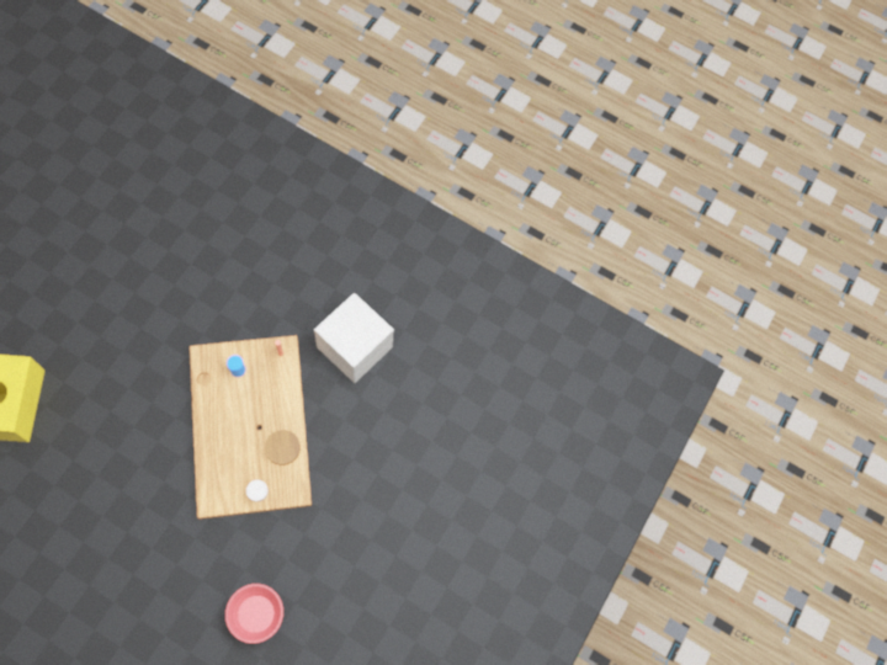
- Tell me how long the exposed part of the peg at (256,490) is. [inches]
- 0.4 inches
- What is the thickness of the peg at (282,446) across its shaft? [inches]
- 1.4 inches
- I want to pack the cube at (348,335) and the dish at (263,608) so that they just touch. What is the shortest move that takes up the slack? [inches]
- 8.6 inches
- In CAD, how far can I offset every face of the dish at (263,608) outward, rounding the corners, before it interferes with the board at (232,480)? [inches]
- 2.8 inches
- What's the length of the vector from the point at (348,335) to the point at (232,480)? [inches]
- 7.1 inches
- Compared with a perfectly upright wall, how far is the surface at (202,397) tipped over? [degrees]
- 90 degrees
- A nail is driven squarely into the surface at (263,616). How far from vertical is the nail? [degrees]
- 0 degrees
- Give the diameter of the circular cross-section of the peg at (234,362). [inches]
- 0.6 inches
